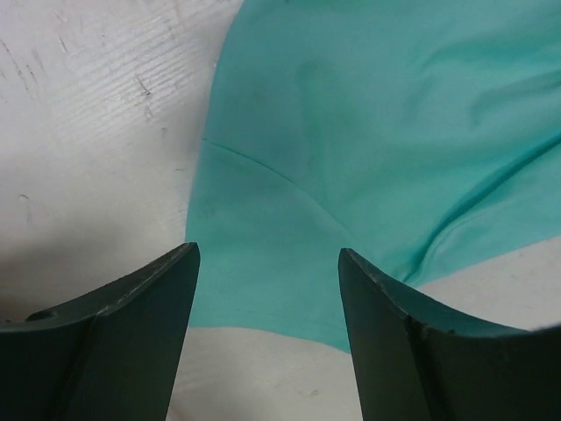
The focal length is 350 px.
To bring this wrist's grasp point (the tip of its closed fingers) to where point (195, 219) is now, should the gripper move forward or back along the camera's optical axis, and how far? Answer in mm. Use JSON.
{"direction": "forward", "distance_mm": 76}

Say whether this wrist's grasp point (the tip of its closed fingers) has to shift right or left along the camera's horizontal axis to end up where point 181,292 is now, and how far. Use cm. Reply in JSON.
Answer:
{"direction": "left", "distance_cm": 3.1}

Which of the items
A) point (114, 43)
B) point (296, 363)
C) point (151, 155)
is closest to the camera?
point (114, 43)

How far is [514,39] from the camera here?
0.207 m

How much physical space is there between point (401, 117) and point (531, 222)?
0.145 metres

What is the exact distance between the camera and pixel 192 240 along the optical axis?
230mm

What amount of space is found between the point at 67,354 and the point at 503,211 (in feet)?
0.943

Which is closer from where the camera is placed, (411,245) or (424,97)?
(424,97)

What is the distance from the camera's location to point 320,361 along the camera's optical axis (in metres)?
0.293

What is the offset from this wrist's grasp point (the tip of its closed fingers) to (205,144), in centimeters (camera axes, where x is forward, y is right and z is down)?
(5.7, -3.9, -5.9)

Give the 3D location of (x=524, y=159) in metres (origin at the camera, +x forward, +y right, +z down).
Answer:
(0.242, 0.174, -0.039)

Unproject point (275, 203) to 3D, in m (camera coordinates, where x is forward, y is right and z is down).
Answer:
(0.229, -0.002, -0.007)

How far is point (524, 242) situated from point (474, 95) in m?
0.133

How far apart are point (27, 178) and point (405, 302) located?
21.6cm

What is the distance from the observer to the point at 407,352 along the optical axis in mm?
69

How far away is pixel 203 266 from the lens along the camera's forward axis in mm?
239

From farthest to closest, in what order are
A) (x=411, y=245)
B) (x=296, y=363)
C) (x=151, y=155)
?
(x=296, y=363) > (x=411, y=245) > (x=151, y=155)

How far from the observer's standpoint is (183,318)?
0.130 metres

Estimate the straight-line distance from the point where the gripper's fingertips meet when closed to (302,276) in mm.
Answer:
111

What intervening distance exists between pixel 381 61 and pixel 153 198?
0.161 m

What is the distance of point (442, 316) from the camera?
2.99 inches

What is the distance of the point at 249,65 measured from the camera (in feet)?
0.631

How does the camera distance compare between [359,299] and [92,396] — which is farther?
[359,299]

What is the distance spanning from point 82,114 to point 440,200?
9.30 inches

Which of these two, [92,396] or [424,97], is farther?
[424,97]

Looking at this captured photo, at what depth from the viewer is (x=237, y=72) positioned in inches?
7.60

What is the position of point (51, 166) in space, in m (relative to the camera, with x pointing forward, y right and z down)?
(0.198, -0.132, -0.028)
